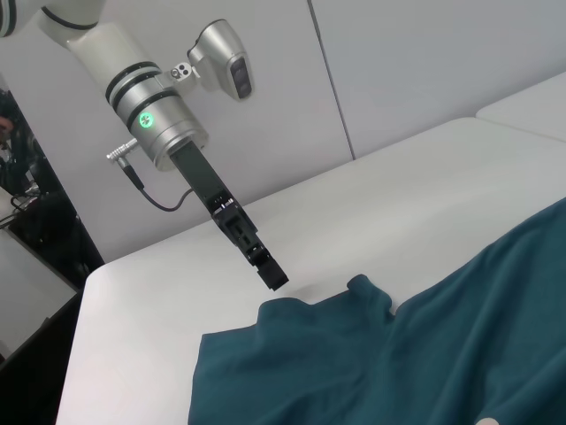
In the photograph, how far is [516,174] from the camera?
1.911 feet

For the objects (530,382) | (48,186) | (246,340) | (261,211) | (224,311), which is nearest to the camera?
(530,382)

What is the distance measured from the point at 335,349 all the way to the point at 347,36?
0.47m

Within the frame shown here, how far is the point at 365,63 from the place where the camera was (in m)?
0.75

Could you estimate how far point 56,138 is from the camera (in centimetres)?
68.9

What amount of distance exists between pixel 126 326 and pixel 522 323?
1.268 feet

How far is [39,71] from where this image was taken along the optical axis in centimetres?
65.3

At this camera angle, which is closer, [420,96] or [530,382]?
[530,382]

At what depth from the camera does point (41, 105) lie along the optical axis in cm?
66.9

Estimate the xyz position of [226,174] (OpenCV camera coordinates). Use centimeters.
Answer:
(-8.7, -5.6, 76.0)

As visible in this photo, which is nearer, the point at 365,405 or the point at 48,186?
the point at 365,405

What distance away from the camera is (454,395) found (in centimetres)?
32.5

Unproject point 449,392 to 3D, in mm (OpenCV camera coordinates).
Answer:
(97, 107, 326)

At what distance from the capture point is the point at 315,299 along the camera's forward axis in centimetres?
49.6

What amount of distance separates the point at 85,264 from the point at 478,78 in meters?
1.31

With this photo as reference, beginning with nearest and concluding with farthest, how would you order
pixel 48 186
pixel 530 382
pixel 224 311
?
pixel 530 382
pixel 224 311
pixel 48 186

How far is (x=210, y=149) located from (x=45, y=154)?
8.25 inches

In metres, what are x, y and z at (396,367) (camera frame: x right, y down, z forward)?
(0.074, 0.104, 0.368)

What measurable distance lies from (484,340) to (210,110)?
48.0 centimetres

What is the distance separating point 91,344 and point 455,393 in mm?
383

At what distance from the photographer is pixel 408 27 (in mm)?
743

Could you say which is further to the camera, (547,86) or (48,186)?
(48,186)

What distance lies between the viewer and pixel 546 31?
0.80 m
